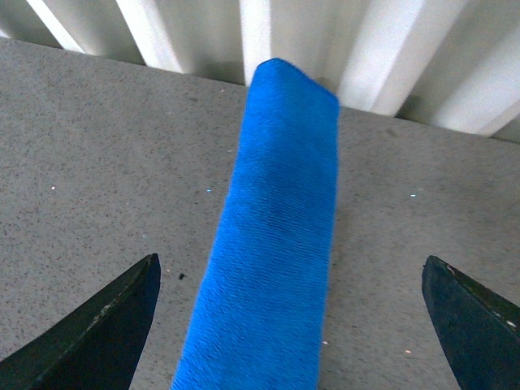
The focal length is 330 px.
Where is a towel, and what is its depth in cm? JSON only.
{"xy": [272, 244], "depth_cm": 24.8}
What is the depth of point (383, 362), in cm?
34.1
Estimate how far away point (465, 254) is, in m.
0.38
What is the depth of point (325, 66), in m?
0.43
